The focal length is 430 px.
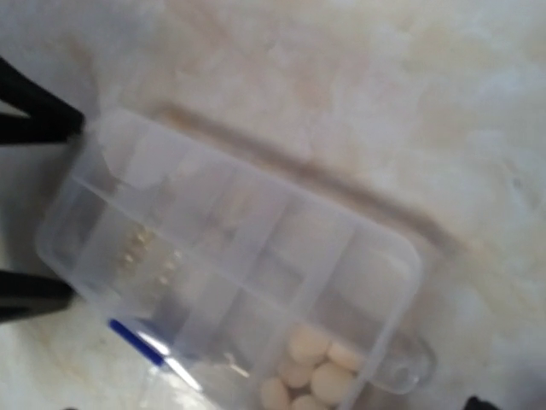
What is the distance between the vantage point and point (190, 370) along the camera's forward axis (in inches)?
5.48

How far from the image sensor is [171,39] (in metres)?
0.19

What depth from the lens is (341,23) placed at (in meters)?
0.16

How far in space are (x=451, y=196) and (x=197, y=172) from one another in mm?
90

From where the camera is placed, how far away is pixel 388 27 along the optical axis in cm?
15.5

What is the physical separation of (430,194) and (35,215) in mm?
170

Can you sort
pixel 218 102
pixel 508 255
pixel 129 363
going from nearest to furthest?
1. pixel 508 255
2. pixel 129 363
3. pixel 218 102

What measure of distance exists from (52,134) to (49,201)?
3.1cm

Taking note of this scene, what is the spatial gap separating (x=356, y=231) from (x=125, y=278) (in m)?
0.09

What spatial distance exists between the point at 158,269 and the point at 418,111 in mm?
107

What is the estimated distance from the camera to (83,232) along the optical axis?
17.2 cm

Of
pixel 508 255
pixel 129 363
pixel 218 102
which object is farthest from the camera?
pixel 218 102

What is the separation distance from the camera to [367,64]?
15.3 centimetres

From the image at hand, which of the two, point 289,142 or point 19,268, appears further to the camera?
point 19,268

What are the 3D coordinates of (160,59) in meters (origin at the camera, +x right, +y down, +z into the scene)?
(-0.050, -0.067, 0.191)

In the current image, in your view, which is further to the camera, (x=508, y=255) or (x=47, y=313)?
(x=47, y=313)

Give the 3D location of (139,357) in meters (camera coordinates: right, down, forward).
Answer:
(-0.046, 0.054, 0.148)

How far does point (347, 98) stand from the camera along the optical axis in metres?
0.15

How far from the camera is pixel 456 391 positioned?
11.1cm

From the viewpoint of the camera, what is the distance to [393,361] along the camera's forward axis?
119mm

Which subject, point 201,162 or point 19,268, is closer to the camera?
point 201,162

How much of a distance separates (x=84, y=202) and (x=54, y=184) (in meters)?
0.03

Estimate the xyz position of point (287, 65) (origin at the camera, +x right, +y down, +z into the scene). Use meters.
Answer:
(0.007, -0.054, 0.165)
